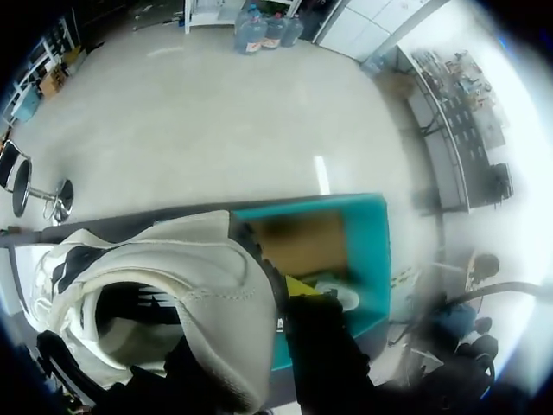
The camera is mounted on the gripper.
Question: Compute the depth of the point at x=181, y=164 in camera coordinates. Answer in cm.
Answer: 110.2 cm

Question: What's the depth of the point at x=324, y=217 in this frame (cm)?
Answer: 44.1 cm

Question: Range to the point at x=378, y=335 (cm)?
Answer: 47.1 cm

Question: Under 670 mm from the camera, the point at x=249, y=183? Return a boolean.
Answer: False

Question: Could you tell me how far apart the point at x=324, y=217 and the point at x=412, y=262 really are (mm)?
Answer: 2003 mm

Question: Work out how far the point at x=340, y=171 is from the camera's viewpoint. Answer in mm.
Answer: 1434 mm

